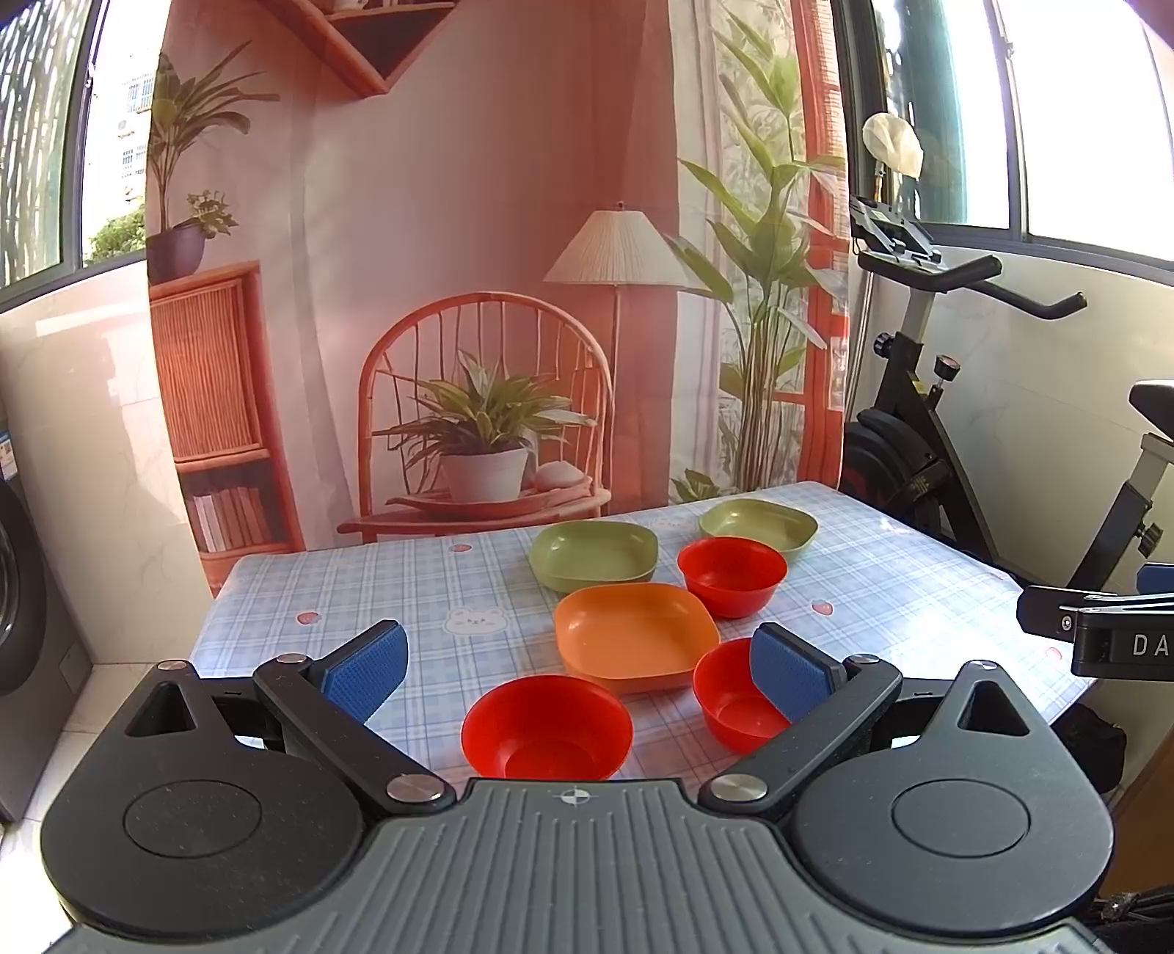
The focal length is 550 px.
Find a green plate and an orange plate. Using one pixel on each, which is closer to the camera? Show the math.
Green plate: pixel (572, 555), depth ≈ 66.5 cm
Orange plate: pixel (629, 637), depth ≈ 52.0 cm
Comparison: 52.0 < 66.5
Closer: orange plate
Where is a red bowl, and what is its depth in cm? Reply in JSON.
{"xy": [536, 726], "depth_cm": 38.9}
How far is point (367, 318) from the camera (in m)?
0.74
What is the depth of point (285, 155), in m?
0.60
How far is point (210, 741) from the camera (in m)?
0.06
